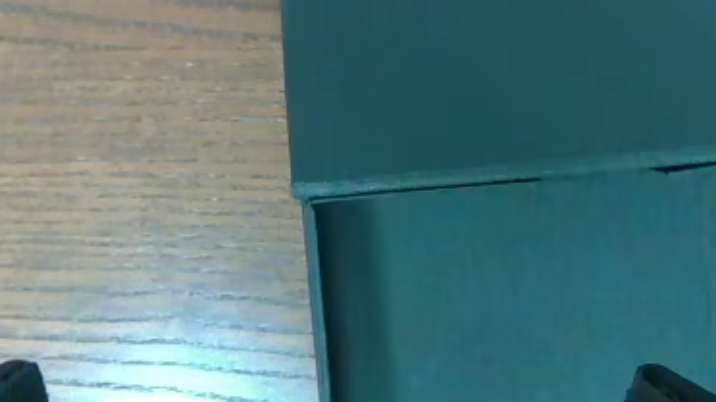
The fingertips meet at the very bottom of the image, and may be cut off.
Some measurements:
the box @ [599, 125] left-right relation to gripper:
right
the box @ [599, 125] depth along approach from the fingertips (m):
0.12
